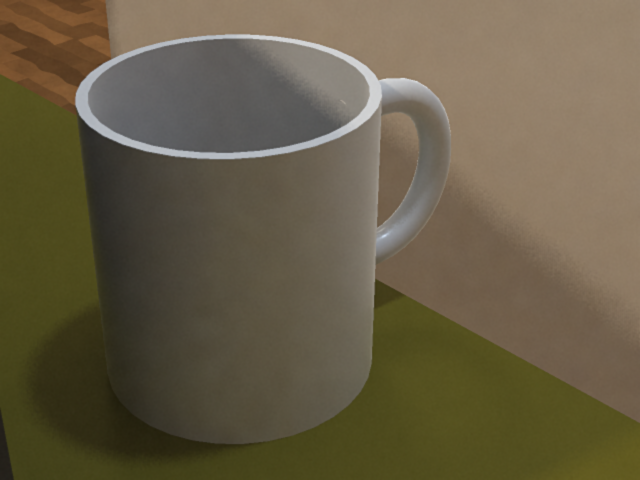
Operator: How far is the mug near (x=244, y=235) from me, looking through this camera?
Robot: 10.1 inches
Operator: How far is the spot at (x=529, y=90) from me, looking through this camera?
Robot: 22.4 inches
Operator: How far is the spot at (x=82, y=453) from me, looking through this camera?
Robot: 11.2 inches
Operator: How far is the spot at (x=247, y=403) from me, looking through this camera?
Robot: 11.1 inches
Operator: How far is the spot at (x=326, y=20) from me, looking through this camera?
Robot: 26.1 inches
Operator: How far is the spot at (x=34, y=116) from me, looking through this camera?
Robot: 18.2 inches
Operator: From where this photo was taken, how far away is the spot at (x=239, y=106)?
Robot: 12.6 inches
